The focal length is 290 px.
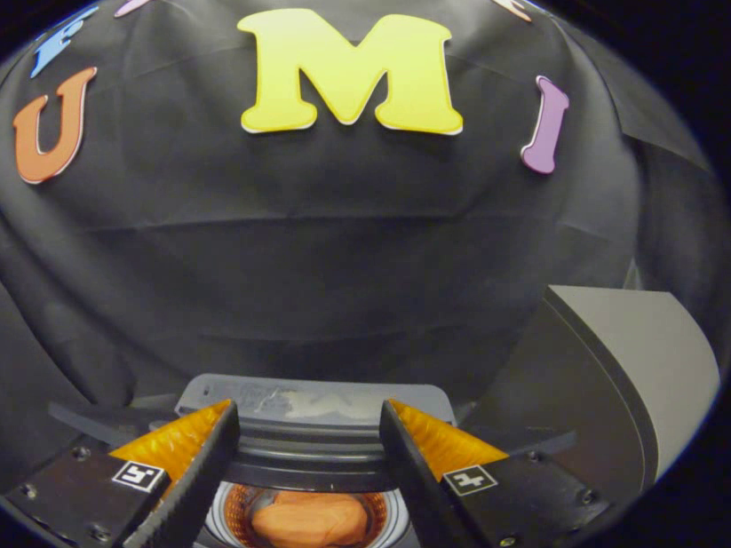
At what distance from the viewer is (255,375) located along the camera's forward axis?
66.4cm

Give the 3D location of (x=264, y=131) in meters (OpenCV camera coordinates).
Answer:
(-0.147, -0.262, 0.377)

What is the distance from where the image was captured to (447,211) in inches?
20.36

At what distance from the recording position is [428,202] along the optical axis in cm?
50.0

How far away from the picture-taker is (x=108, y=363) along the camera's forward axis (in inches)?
21.51

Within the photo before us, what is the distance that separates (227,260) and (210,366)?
0.366 metres

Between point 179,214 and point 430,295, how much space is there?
535 millimetres

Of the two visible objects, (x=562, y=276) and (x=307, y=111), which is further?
(x=562, y=276)

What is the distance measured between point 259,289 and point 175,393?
1.814 ft

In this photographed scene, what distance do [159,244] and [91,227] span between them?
0.179m

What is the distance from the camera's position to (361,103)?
0.374 m

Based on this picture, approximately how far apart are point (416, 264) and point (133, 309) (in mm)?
639

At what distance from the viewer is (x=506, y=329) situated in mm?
730

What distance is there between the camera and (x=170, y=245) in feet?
1.448

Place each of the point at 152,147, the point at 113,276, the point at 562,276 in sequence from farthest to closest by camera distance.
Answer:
the point at 562,276
the point at 113,276
the point at 152,147

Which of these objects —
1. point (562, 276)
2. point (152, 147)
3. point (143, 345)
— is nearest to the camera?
point (152, 147)

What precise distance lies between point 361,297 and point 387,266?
0.092 m

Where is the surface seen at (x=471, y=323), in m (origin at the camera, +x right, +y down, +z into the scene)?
(0.276, 0.140, 0.692)

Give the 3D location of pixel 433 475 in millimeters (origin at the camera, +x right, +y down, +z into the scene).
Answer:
(28, 80, 74)

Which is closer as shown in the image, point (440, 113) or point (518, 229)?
point (440, 113)

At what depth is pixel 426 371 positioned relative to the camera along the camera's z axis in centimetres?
76.1

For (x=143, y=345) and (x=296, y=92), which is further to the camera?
(x=143, y=345)

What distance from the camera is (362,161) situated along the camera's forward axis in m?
0.437
